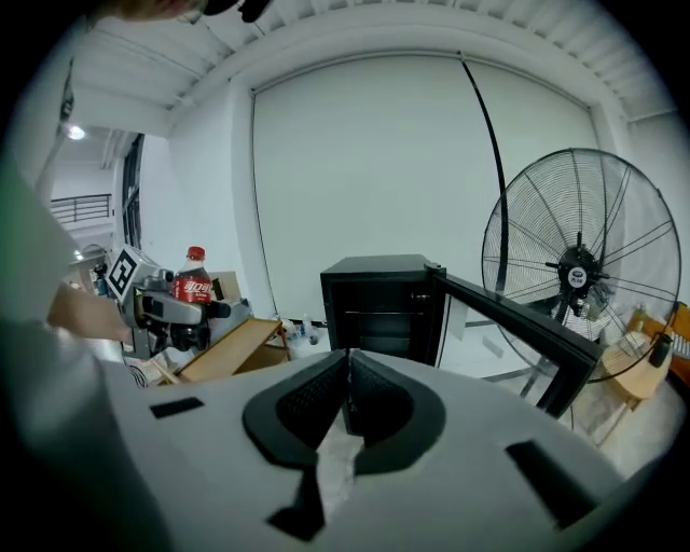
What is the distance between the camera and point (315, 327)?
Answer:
~50.5 in
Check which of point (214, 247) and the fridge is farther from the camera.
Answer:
point (214, 247)
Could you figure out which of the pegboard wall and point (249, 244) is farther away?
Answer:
not in this picture
